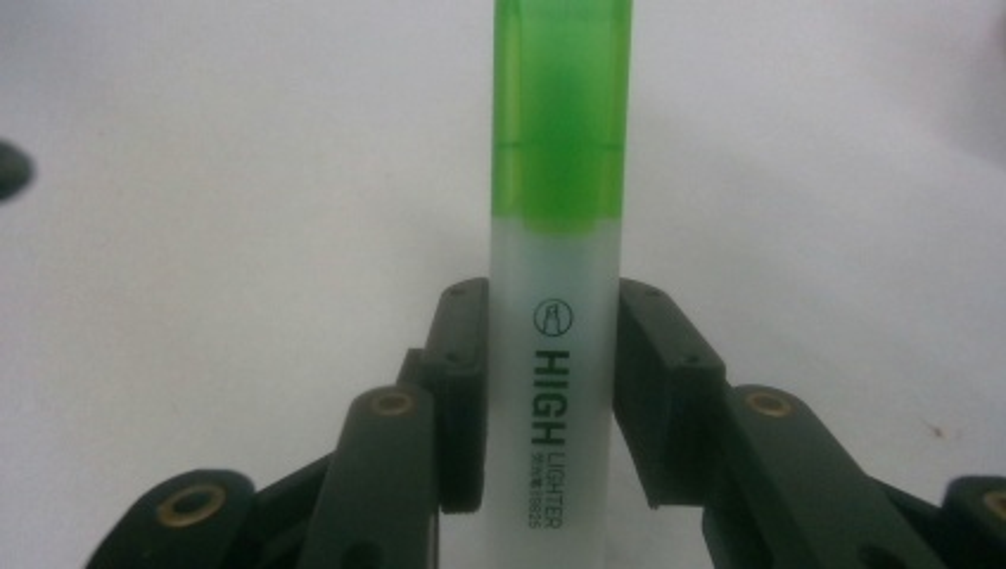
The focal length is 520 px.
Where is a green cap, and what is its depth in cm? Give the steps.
Position in the image: (561, 119)
Edges: (494, 114), (624, 117)
Size in the image = sqrt((624 - 494)^2 + (117 - 114)^2) = 130 px
True size ≈ 2.1 cm
Depth = focal length * true size / size in the image = 520 * 2.1 / 130 = 8.4 cm
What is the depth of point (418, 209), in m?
0.17
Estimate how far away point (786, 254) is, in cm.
15.9
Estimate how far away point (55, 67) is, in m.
0.21
